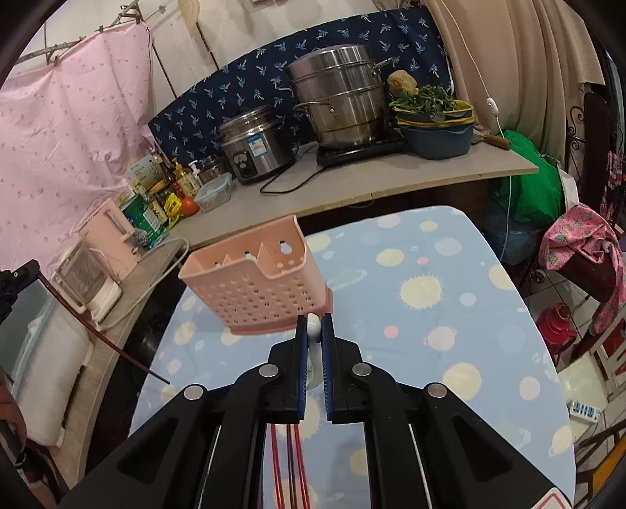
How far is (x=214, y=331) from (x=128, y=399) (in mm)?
555

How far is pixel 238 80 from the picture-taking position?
0.788 metres

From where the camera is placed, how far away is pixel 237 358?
0.350 m

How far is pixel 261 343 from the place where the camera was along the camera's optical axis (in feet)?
1.172

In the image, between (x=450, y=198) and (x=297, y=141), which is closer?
(x=450, y=198)

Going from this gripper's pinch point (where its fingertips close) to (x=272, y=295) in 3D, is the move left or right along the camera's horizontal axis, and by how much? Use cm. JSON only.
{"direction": "left", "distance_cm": 5.8}

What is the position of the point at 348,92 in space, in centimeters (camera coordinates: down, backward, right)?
(-45.8, -53.2, 9.1)

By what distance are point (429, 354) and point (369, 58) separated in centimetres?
72.7

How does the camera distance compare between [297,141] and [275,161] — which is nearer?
[275,161]

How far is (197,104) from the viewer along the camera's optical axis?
858 millimetres

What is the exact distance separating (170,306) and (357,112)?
2.750 ft

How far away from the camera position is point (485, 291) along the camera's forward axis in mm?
277

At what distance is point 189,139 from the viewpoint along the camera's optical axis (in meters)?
0.996

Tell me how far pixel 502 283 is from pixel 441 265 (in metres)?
0.104

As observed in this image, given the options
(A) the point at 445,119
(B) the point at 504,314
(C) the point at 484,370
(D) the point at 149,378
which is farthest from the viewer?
(A) the point at 445,119

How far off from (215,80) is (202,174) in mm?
453

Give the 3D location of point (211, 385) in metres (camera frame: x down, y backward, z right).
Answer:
(0.193, -0.325, -0.164)

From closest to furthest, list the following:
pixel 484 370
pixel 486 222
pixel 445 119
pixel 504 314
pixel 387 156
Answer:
pixel 484 370, pixel 504 314, pixel 445 119, pixel 387 156, pixel 486 222

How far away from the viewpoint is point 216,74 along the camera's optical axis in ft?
2.480

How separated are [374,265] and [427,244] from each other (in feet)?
0.336

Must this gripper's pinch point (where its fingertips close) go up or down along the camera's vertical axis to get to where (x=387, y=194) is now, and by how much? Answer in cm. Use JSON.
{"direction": "up", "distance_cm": 19.2}

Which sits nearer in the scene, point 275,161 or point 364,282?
point 364,282

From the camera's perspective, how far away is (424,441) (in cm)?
4.9

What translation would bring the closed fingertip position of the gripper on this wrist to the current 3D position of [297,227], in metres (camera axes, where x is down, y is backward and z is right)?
(-0.081, -0.171, -0.023)

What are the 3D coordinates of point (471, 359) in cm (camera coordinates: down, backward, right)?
(11.2, -22.2, 18.2)

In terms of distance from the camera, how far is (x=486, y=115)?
64.0 cm

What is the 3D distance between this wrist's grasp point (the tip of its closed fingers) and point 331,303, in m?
0.236
